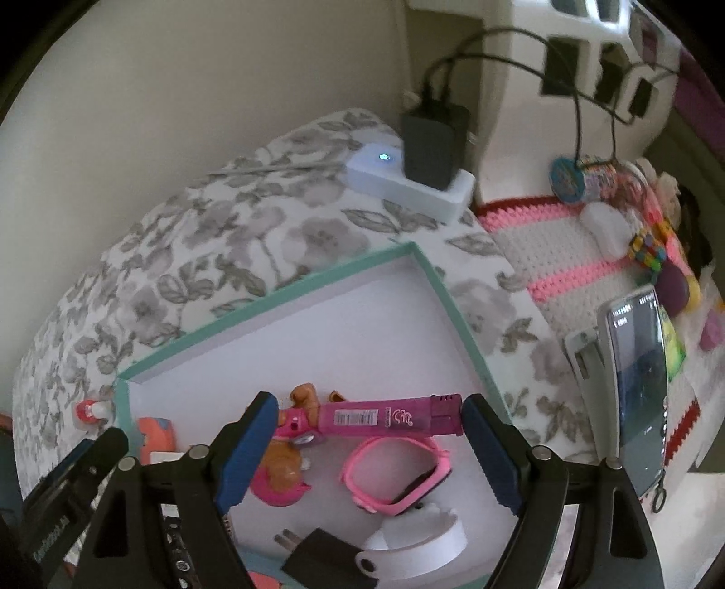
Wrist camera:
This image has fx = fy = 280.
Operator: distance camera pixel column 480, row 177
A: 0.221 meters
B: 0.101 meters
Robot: A: 0.221 meters
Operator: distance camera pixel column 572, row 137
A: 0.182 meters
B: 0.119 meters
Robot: A: 0.182 meters
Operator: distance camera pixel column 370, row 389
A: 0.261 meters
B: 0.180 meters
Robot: B: 0.180 meters
